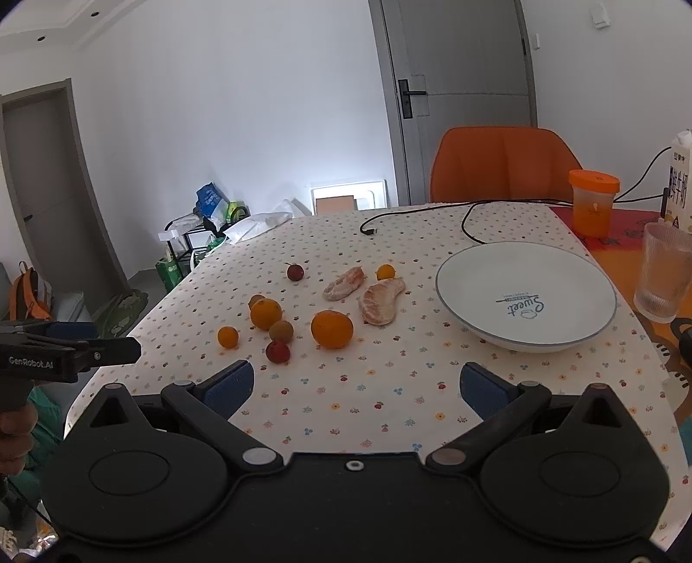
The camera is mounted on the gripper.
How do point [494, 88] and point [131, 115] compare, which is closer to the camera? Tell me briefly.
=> Point [494, 88], I think.
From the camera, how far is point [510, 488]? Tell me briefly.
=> About 0.04m from the camera.
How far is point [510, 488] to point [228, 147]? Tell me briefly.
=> Straight line: 2.23m.
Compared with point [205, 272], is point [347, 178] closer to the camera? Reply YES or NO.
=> NO
